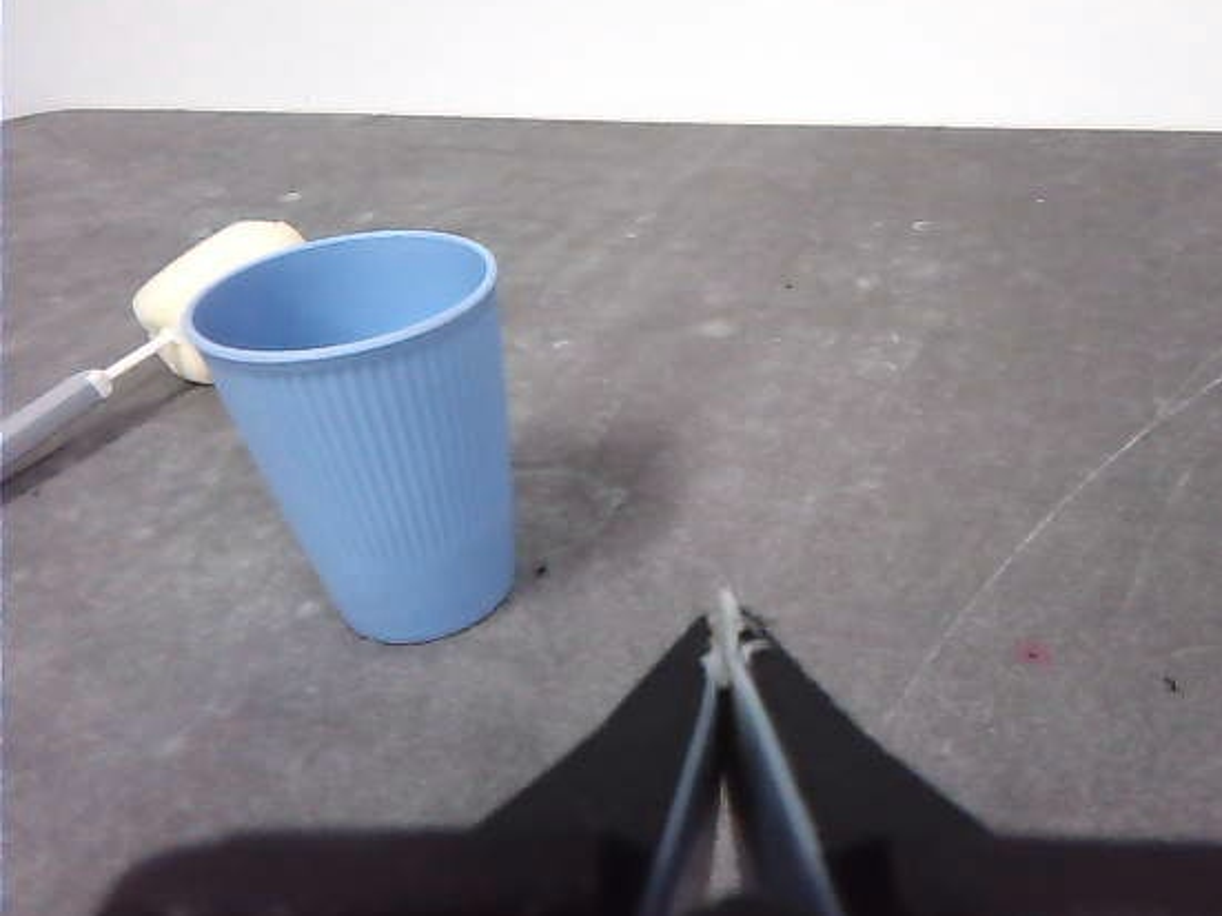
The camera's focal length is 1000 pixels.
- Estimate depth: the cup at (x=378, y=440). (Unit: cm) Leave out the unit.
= 26.3
